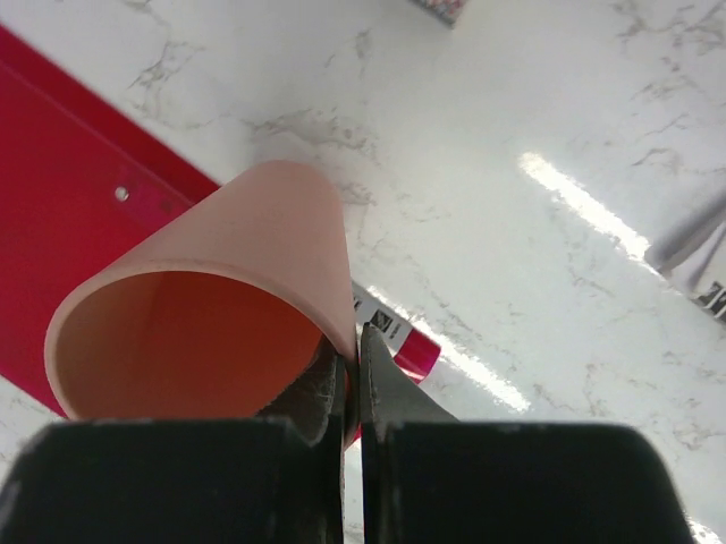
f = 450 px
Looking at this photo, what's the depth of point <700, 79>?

Looks like 19.3 centimeters.

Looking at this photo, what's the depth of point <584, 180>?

21.6 centimeters or so.

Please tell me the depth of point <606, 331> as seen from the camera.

Roughly 24.1 centimeters.

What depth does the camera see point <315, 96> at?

Roughly 22.5 centimeters from the viewpoint.

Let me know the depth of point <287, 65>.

Roughly 22.2 centimeters from the viewpoint.

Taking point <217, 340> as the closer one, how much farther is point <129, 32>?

Just about 5.6 centimeters.

